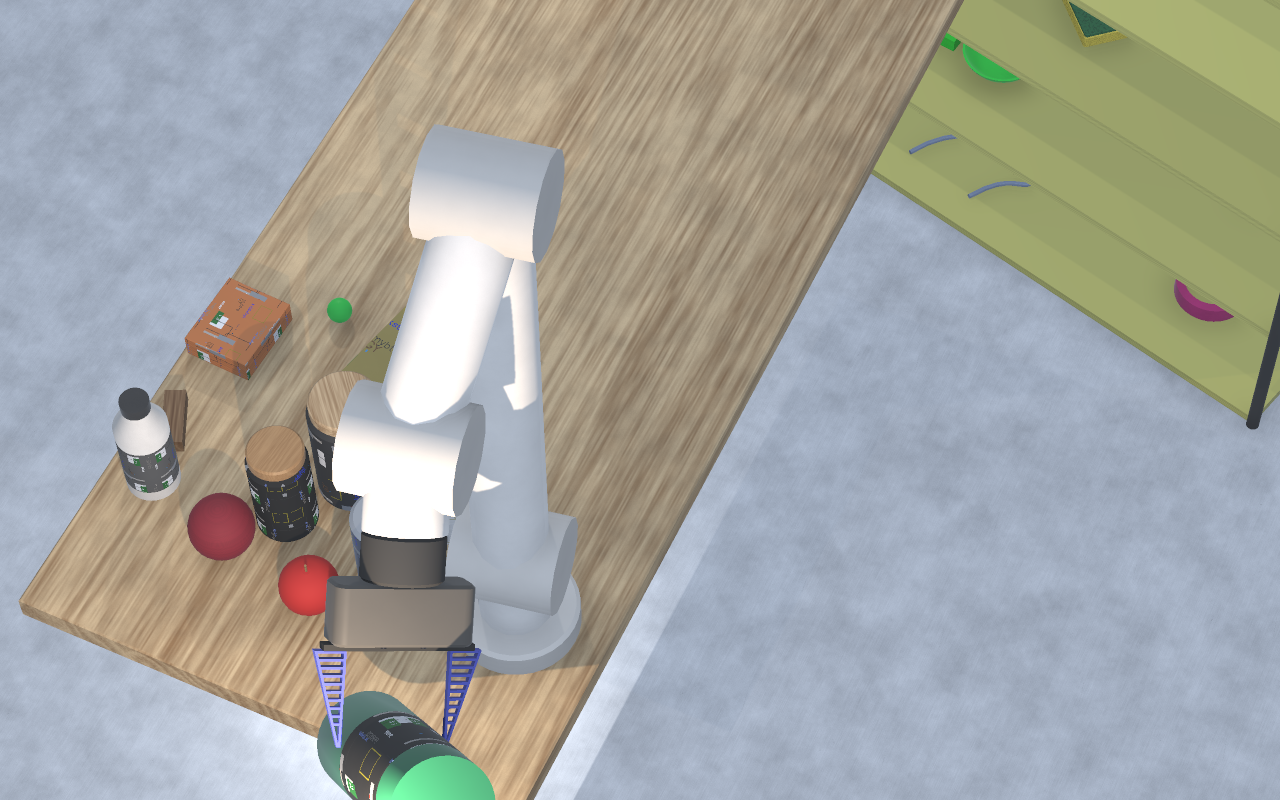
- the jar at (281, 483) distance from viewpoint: 3.12 meters
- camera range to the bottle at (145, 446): 3.16 meters
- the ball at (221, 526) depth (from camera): 3.15 meters
